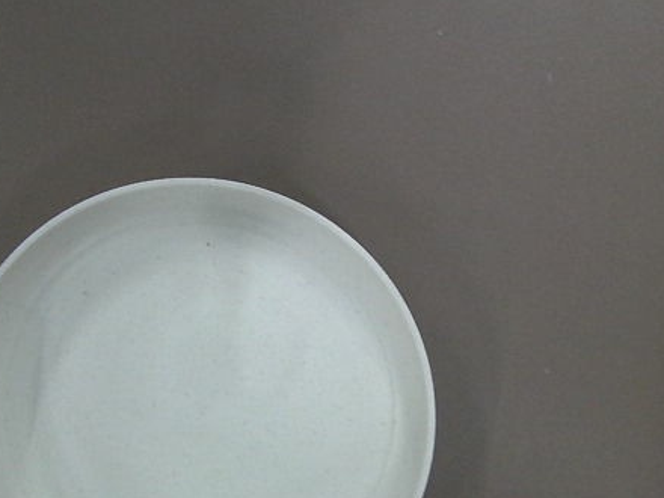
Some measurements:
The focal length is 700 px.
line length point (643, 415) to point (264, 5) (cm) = 25.2
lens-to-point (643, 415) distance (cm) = 31.9
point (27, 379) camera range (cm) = 29.9
